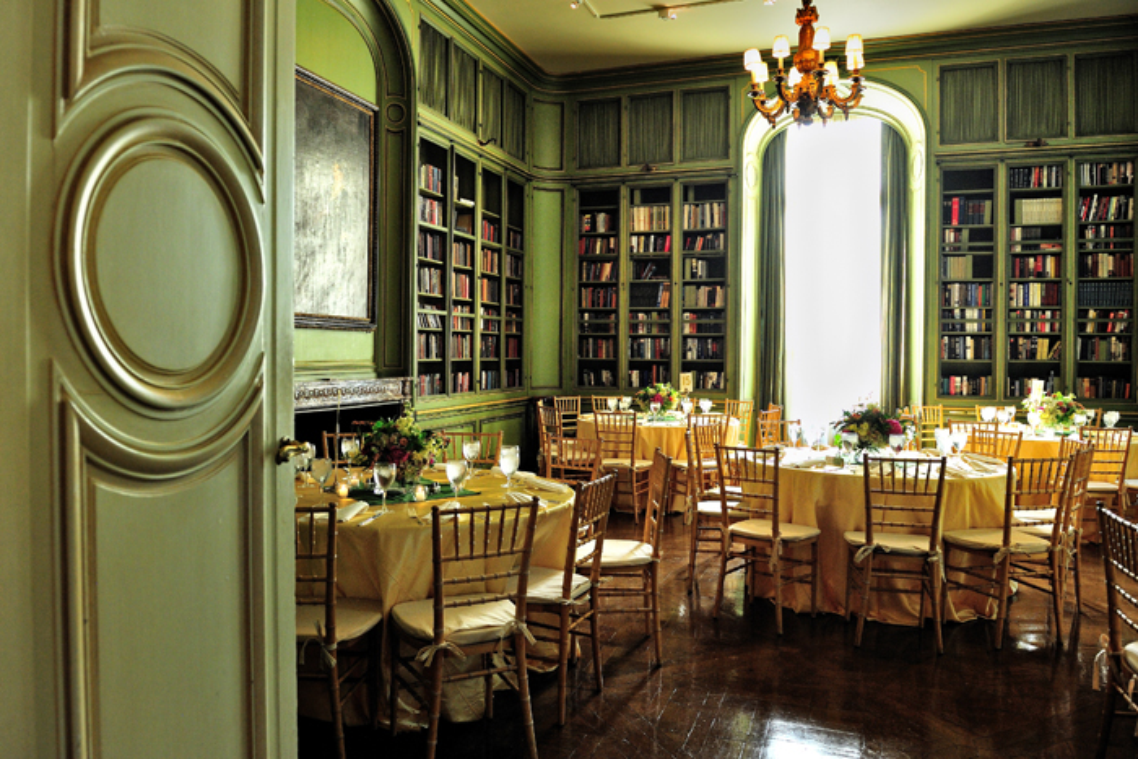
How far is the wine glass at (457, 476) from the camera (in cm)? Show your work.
Edge pixels: (455, 459), (456, 497)
True size: about 16.7 cm
Size in pixels = sqrt((456 - 455)^2 + (497 - 459)^2) = 38 px
Focal length: about 770 px
Depth = focal length * true size / size in pixels = 770 * 16.7 / 38 = 338.4 cm
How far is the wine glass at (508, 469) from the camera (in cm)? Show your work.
Edge pixels: (509, 445), (509, 488)
True size: about 20.0 cm
Size in pixels = 488 - 445 = 43 px
Depth = focal length * true size / size in pixels = 770 * 20.0 / 43 = 358.1 cm
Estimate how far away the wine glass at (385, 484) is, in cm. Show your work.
Edge pixels: (384, 462), (384, 513)
True size: about 22.0 cm
Size in pixels = 513 - 462 = 51 px
Depth = focal length * true size / size in pixels = 770 * 22.0 / 51 = 332.2 cm
